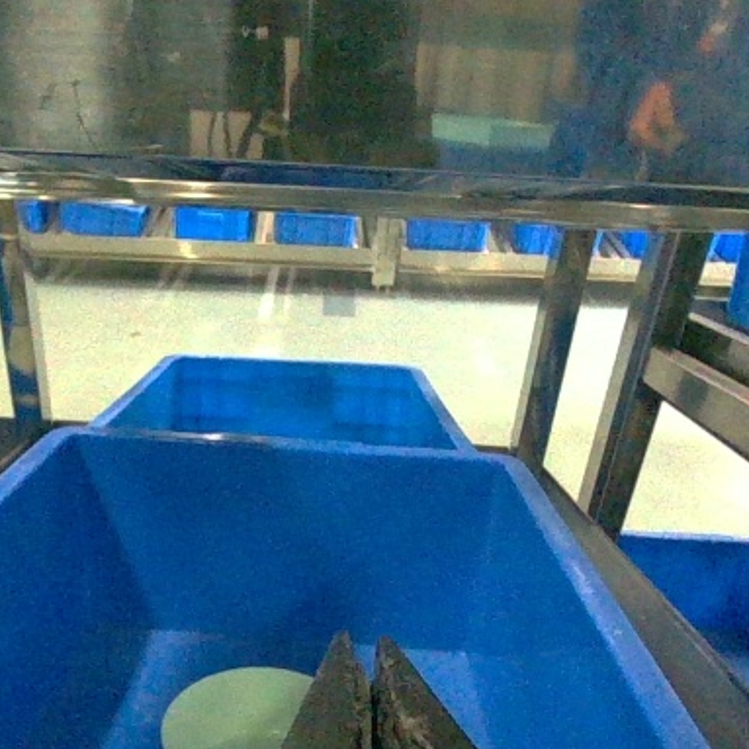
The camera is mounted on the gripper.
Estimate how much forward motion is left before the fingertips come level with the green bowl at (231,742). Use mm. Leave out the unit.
283
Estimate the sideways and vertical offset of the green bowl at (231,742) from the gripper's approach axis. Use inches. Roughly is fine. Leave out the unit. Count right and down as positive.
[-2, 13]
